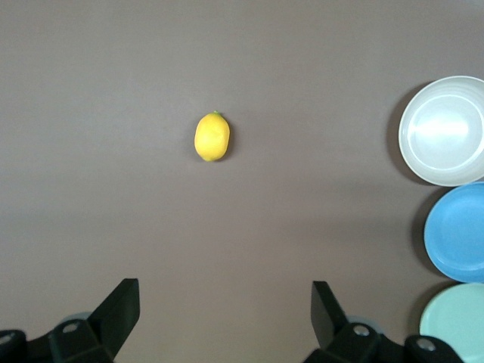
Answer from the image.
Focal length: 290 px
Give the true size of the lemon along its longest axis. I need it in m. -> 0.09
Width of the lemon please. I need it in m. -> 0.06
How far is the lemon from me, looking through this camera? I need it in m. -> 0.51
